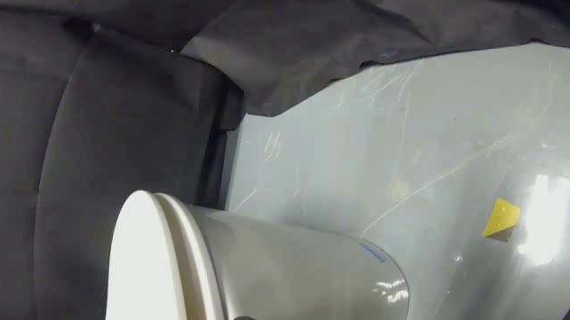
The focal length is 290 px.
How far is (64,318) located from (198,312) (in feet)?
2.43

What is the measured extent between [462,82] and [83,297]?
1.05 metres

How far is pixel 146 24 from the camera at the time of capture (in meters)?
0.62

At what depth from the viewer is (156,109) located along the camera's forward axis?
2.366 feet

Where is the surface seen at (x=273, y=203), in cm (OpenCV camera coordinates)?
(-2.7, 12.5, 72.8)

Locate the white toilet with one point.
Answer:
(300,289)

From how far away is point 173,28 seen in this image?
65.2 cm

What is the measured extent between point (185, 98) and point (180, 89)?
0.03 m

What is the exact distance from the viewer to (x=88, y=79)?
1.913 ft

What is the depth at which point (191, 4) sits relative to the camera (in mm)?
566

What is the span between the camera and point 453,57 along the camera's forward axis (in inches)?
18.40

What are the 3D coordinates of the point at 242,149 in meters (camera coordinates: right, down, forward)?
(-0.127, -0.039, 0.886)

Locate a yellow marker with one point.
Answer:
[501, 218]

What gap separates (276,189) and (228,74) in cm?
40.9

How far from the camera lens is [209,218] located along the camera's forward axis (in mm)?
251

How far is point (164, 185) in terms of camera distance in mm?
735

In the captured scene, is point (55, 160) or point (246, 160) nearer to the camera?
point (55, 160)

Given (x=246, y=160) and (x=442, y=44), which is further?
(x=246, y=160)
